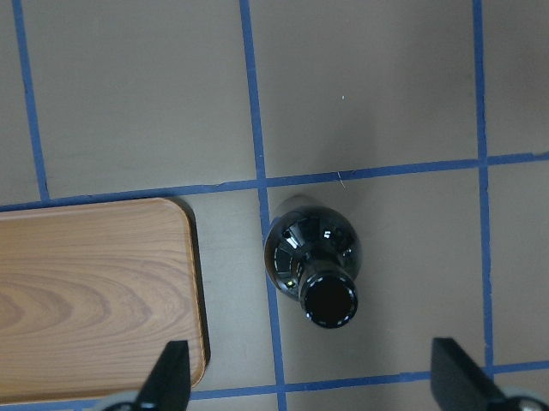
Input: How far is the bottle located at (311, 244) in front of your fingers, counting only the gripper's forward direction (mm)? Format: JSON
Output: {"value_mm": 116}
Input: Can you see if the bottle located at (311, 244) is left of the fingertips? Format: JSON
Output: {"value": false}
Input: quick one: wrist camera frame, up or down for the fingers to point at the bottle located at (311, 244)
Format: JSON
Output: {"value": "up"}
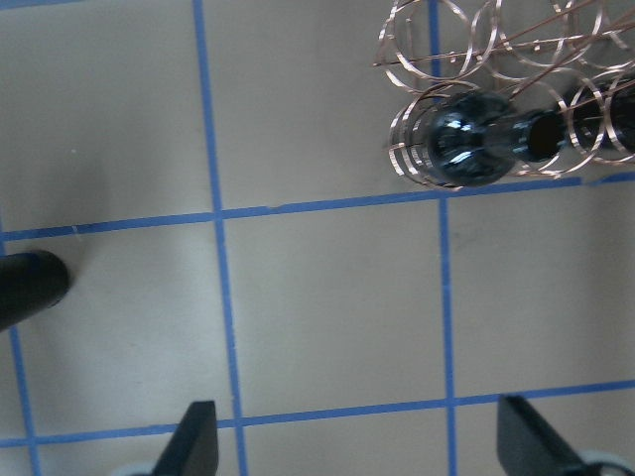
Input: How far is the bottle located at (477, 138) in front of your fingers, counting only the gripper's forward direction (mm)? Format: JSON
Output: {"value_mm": 154}
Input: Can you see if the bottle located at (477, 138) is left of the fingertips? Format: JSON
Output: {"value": false}
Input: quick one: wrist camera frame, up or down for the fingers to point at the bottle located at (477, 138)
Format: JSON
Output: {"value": "up"}
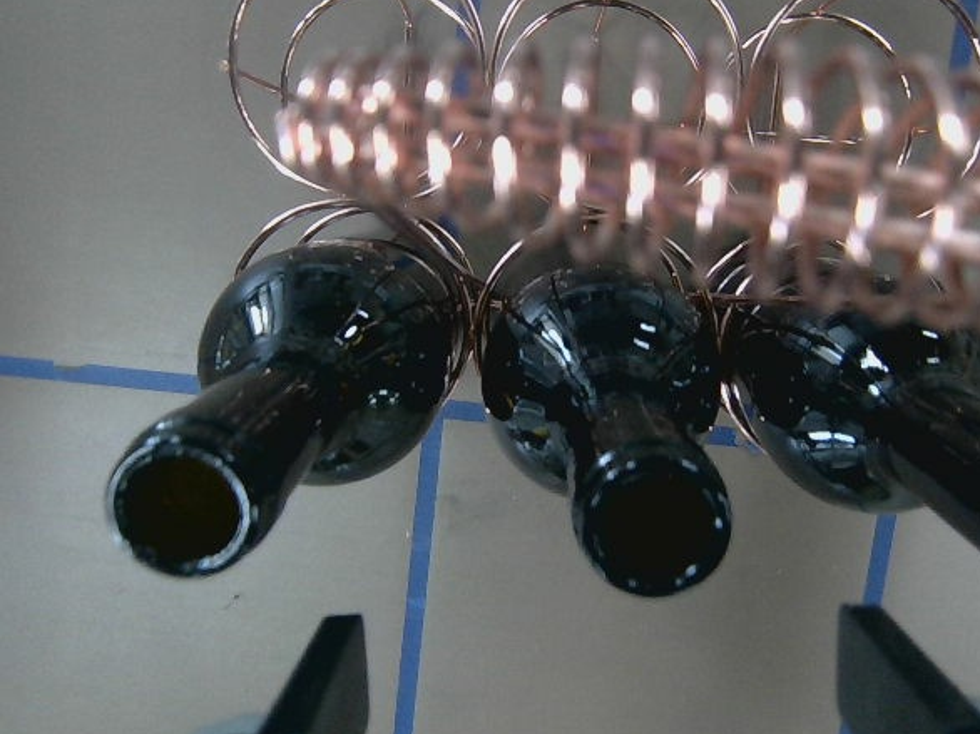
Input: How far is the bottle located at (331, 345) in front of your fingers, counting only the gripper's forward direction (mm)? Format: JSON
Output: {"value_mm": 38}
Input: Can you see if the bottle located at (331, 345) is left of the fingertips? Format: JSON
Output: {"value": true}
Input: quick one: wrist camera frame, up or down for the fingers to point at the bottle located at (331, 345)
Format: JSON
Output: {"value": "up"}
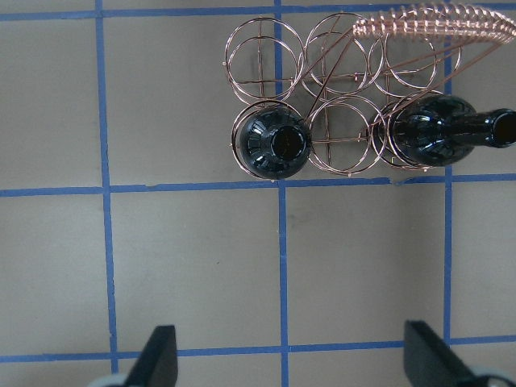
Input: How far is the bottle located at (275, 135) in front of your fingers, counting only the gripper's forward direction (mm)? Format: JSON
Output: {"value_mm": 114}
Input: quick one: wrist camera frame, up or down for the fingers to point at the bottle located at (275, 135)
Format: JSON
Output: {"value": "up"}
